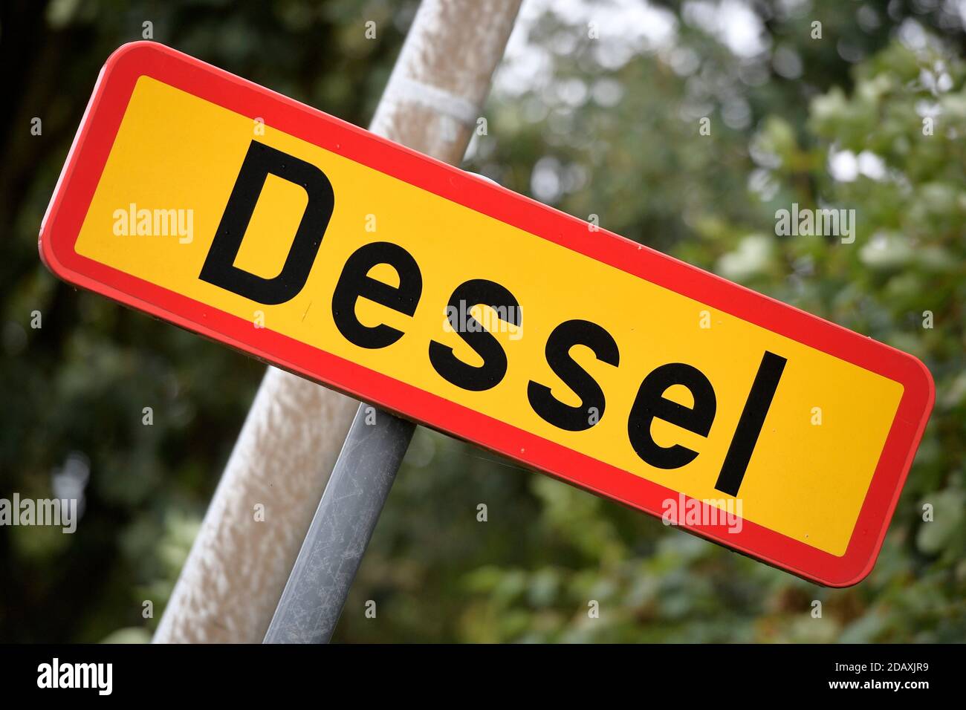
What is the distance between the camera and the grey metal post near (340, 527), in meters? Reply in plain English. It's 1.45 m away.
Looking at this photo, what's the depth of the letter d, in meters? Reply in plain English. Roughly 1.53 m from the viewpoint.
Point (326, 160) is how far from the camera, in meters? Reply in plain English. 1.55 m.
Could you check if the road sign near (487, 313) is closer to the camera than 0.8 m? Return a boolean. false
